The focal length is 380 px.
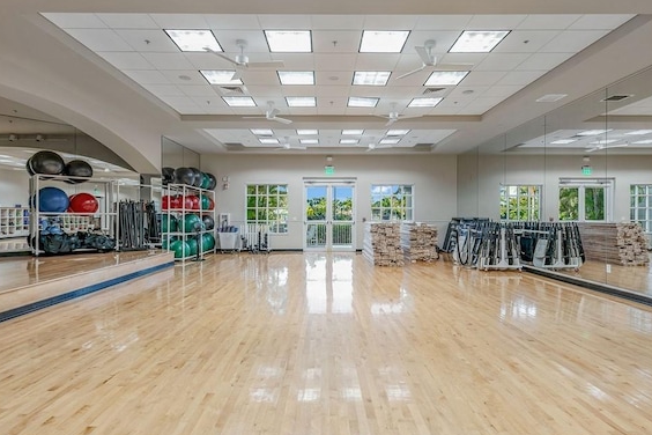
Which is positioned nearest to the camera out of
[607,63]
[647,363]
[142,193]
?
[647,363]

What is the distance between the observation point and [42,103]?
5.99m

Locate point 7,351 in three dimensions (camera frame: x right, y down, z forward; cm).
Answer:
(-285, 119, 336)

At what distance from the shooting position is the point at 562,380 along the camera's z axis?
9.29 ft

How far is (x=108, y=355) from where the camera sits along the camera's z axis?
3.27m

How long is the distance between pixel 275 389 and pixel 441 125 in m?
7.82

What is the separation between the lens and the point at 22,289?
4.63 metres

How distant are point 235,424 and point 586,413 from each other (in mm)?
2136

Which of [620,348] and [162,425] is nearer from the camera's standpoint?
[162,425]

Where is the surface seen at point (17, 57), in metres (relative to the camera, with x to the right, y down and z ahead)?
(-4.24, -2.20, 5.17)

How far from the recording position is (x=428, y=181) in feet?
43.6

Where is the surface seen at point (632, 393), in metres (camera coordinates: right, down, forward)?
(2.11, 1.21, 2.63)

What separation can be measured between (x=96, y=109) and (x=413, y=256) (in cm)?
806

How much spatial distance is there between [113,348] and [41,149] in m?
7.82

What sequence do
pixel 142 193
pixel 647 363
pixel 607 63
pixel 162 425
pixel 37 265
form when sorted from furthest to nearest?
1. pixel 142 193
2. pixel 37 265
3. pixel 607 63
4. pixel 647 363
5. pixel 162 425

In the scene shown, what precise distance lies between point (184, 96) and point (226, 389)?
617cm

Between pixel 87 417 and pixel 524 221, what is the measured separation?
936cm

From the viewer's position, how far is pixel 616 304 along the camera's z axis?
17.7ft

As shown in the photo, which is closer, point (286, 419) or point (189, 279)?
point (286, 419)

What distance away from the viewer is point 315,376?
2849mm

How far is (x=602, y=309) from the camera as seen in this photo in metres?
5.10

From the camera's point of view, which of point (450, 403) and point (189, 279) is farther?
point (189, 279)

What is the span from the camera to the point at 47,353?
333cm
